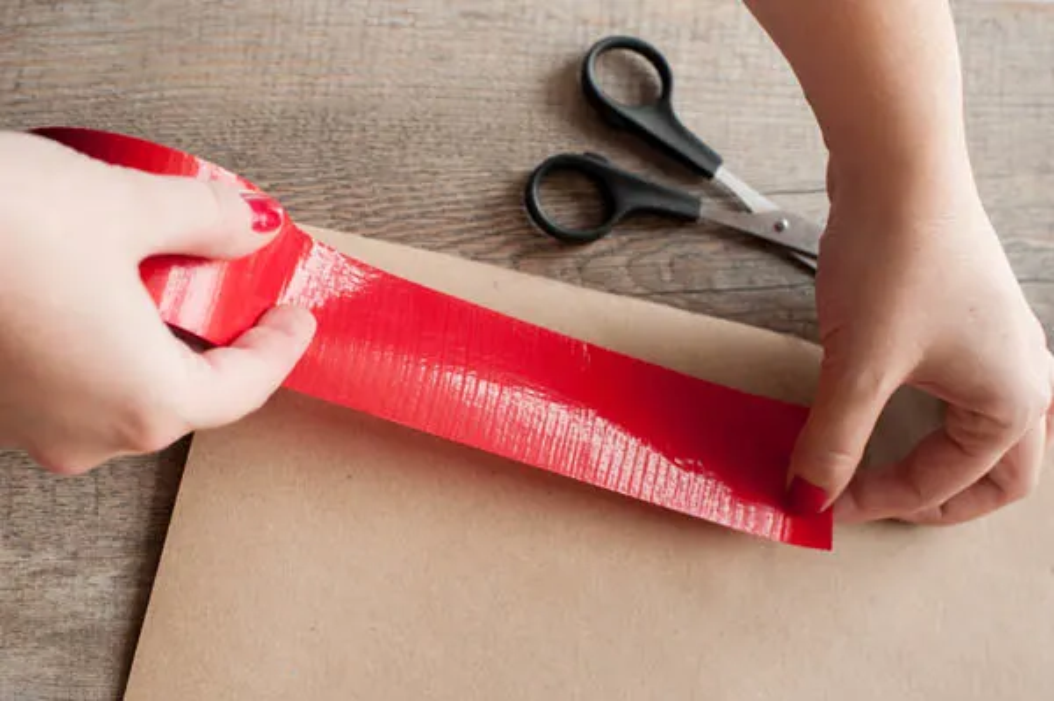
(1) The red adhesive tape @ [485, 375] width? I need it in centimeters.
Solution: About 4.4 centimetres
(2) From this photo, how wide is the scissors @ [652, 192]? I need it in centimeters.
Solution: About 6.4 centimetres
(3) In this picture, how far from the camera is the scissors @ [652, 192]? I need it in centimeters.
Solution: About 53.0 centimetres
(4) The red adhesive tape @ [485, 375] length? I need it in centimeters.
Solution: About 29.3 centimetres
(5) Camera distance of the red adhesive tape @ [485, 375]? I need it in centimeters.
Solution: About 50.4 centimetres
